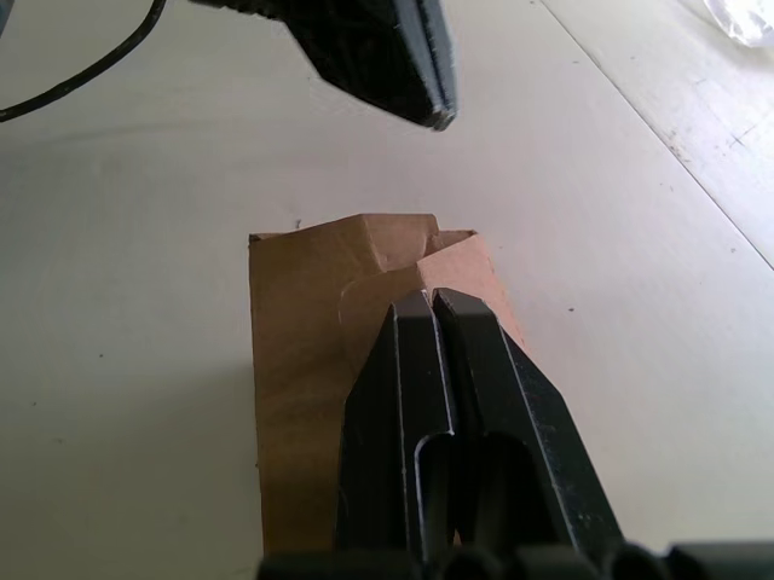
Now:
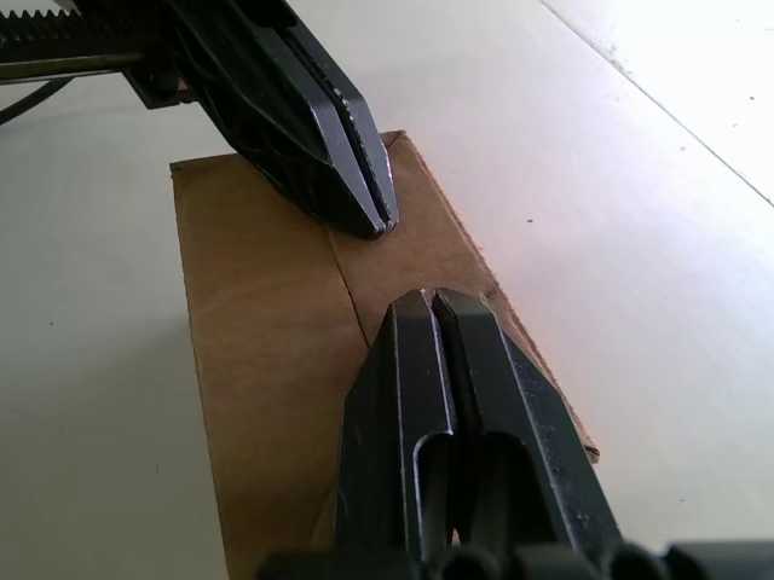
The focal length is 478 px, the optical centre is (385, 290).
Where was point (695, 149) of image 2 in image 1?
[745, 251]
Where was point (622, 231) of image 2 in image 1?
[663, 329]
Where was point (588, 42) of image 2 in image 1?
[649, 124]
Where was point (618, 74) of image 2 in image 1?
[675, 162]
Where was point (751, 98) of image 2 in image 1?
out of view
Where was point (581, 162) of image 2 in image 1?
[629, 251]
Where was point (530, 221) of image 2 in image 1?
[574, 307]
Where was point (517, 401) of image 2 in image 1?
on the gripper
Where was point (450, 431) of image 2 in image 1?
on the gripper
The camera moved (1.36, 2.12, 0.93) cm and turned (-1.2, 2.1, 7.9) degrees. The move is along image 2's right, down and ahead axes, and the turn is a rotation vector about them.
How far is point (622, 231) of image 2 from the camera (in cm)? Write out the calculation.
In image 1: (663, 329)
Lens distortion: small
With the camera's turn undone = (663, 329) rotated by (1.2, -2.1, -7.9) degrees = (642, 282)
Shift in y = 282 - 231 = 51 px
Pixels from centre = 282 - 290 = -8 px
Depth = (focal length * move down - pixels from centre * move ahead) / shift = (478 * 2.12 - (-8) * 0.93) / 51 = (1013.36 - (-7.44)) / 51 = 1020.8 / 51 = 20.0 cm
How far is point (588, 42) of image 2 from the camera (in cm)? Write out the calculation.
In image 1: (649, 124)
Lens distortion: small
With the camera's turn undone = (649, 124) rotated by (1.2, -2.1, -7.9) degrees = (603, 83)
Shift in y = 83 - 42 = 41 px
Pixels from centre = 83 - 290 = -207 px
Depth = (focal length * move down - pixels from centre * move ahead) / shift = (478 * 2.12 - (-207) * 0.93) / 41 = (1013.36 - (-192.51)) / 41 = 1205.87 / 41 = 29.4 cm
